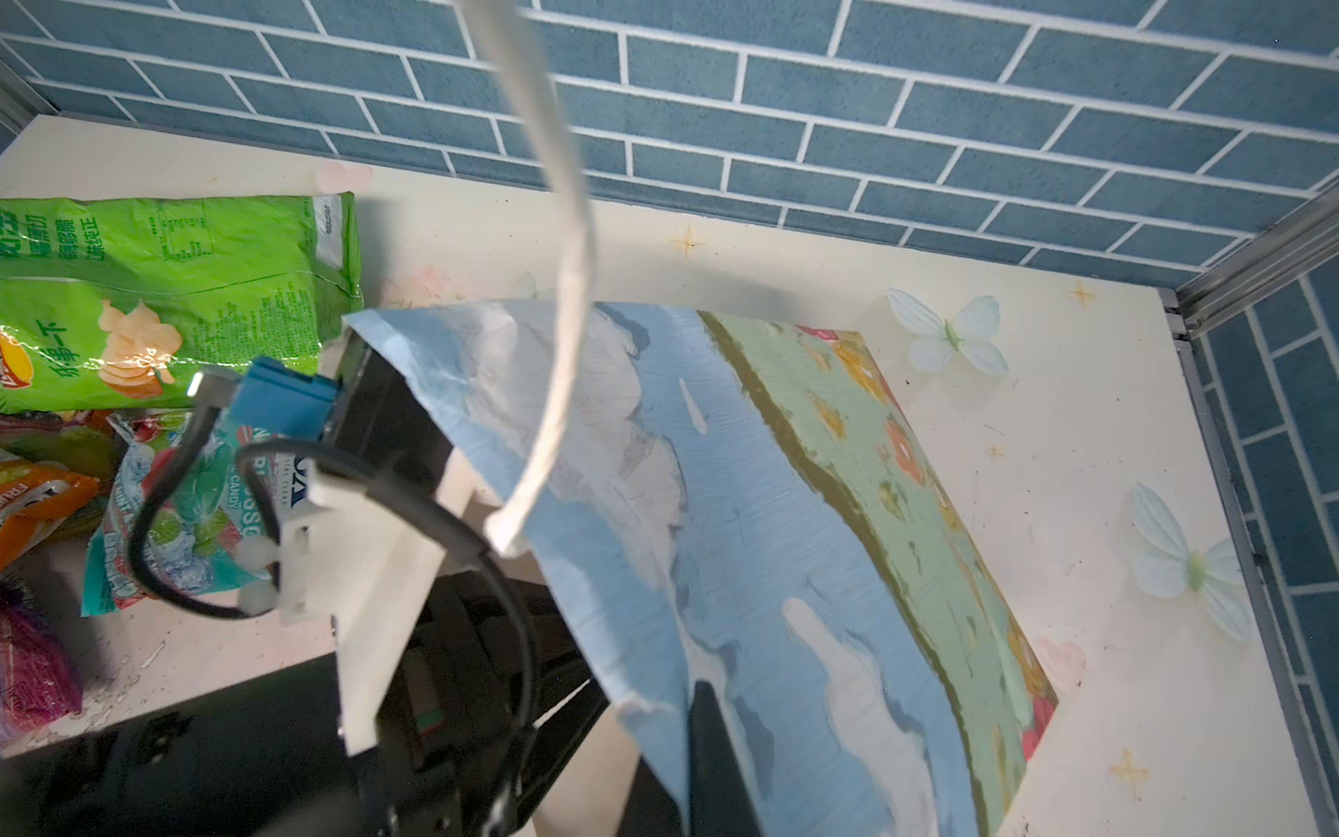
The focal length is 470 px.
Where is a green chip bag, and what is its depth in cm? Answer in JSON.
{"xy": [146, 289], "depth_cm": 30.1}
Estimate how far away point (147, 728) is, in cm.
10.7
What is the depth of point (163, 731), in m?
0.106
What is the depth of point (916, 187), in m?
0.424
